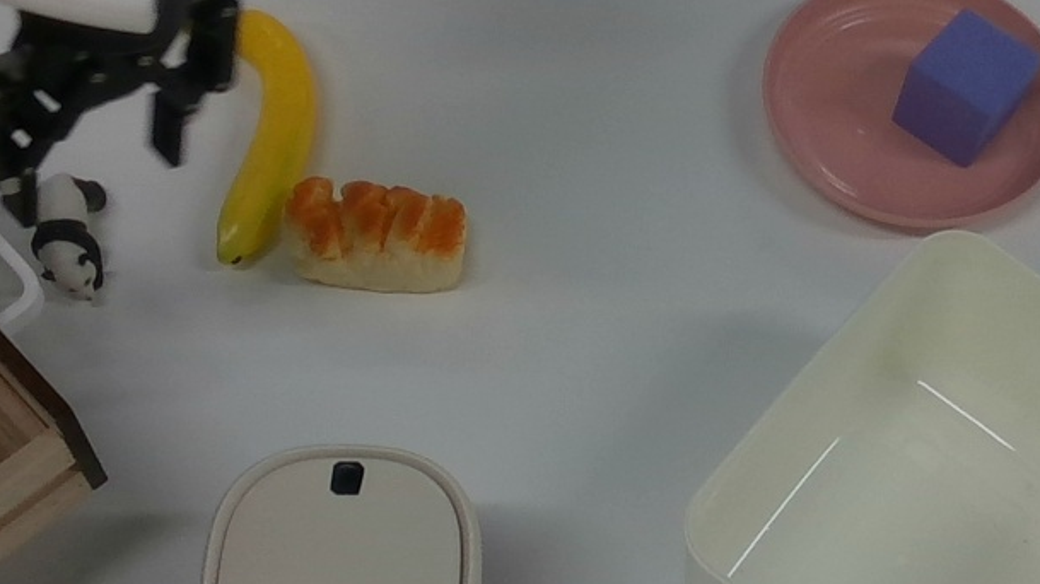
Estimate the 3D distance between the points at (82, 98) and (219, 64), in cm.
8.4
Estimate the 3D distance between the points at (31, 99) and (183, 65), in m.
0.084
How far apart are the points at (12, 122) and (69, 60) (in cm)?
5.2
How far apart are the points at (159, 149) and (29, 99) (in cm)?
9.3
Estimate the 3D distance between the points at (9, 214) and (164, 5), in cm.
14.4
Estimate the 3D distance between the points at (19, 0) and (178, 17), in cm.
10.4
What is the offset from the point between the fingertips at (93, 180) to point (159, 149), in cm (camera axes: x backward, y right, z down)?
-2.1, 2.8, -1.9
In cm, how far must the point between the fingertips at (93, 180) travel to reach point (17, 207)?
4.8
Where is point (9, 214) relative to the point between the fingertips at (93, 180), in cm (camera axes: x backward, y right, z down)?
3.9, -2.7, 2.2
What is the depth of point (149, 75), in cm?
70.6
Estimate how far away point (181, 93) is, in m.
0.746
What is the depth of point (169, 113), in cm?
76.3
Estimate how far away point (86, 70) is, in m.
0.680
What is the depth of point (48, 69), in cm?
66.9
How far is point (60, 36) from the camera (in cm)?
64.8
